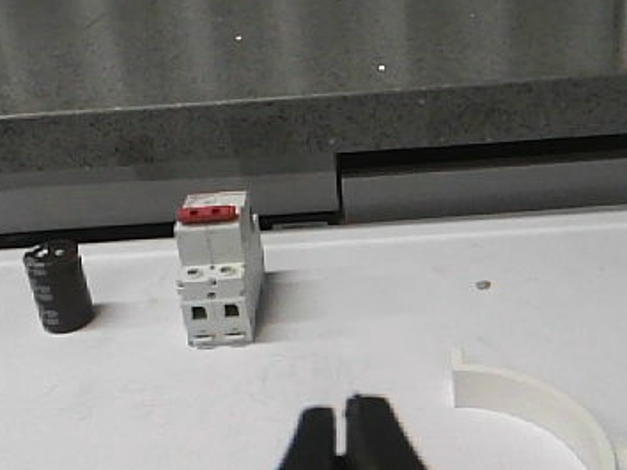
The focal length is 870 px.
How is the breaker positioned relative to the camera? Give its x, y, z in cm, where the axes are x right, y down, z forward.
[-6.2, -0.3, 46.2]
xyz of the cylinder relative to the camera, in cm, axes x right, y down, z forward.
[-15.7, 2.6, 48.9]
